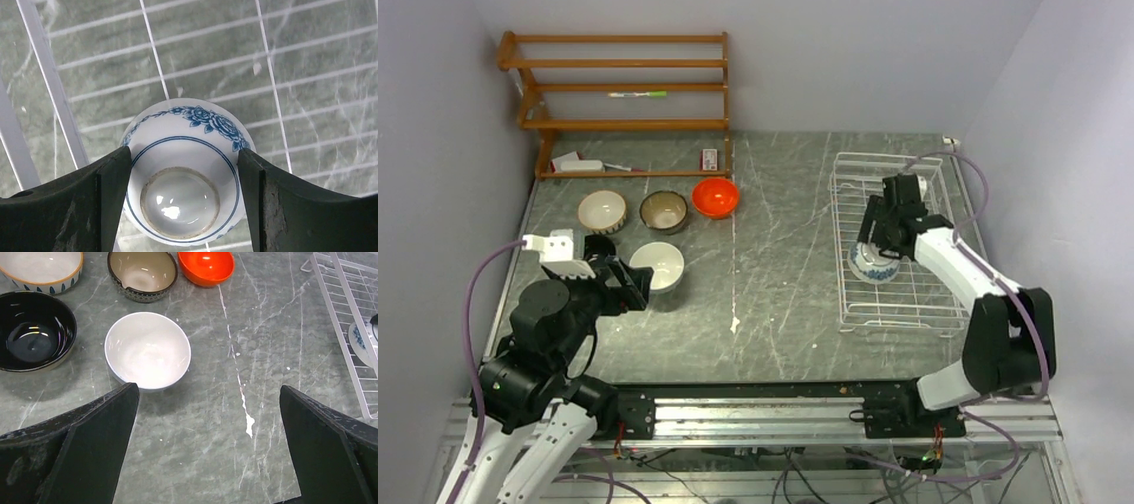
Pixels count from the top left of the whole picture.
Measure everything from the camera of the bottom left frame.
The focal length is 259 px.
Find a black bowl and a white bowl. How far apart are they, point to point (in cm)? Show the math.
Black bowl: at (30, 336), depth ≈ 35.0 cm
White bowl: at (147, 350), depth ≈ 40.6 cm
Gap across the image ≈ 14.8 cm
Depth gap = 40.6 - 35.0 = 5.6 cm
Distance = √(gap across the image² + depth gap²) = √(14.8² + 5.6²) = 15.8 cm
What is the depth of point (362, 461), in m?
0.068
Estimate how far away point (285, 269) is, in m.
0.642
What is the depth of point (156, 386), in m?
0.347
